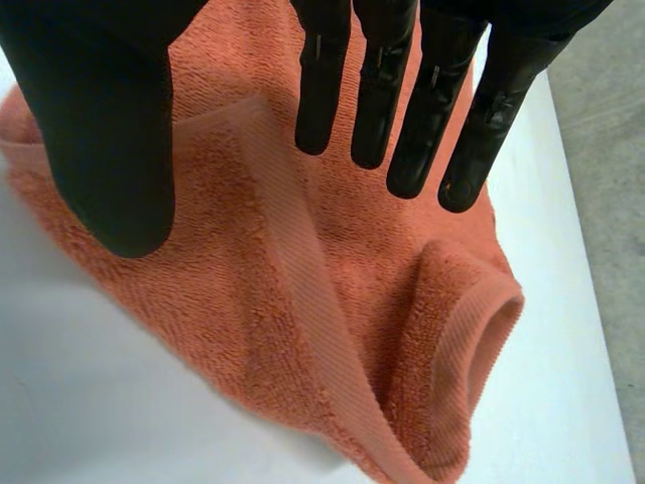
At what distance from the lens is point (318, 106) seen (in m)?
0.15

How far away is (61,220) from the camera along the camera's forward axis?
0.12 m

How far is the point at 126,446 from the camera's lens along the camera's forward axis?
12.4 centimetres

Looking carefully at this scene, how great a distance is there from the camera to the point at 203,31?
0.557ft

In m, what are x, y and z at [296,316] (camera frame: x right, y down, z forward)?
(-0.008, 0.028, 0.143)

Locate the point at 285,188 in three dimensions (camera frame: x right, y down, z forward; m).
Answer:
(-0.013, -0.019, 0.151)

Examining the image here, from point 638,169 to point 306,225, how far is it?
2.045 ft

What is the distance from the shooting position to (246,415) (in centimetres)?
15.1

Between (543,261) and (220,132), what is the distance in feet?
1.41

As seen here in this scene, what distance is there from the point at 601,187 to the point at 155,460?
2.239 ft

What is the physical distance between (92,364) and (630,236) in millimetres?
679

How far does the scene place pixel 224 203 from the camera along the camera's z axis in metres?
0.15

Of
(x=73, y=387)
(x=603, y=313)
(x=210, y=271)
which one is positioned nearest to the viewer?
(x=73, y=387)

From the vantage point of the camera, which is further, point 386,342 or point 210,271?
point 386,342

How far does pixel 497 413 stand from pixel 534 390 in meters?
0.09

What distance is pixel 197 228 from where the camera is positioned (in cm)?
14.2

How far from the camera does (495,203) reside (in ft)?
1.28

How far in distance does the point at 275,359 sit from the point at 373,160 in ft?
0.28

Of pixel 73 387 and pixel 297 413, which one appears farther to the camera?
pixel 297 413

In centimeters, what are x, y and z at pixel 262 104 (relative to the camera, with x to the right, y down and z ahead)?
(-2.1, -5.1, 15.1)

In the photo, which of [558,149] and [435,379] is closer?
[435,379]

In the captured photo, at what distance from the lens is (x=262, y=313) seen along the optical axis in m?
0.14

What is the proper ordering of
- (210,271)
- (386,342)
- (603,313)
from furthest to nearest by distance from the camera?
(603,313) → (386,342) → (210,271)
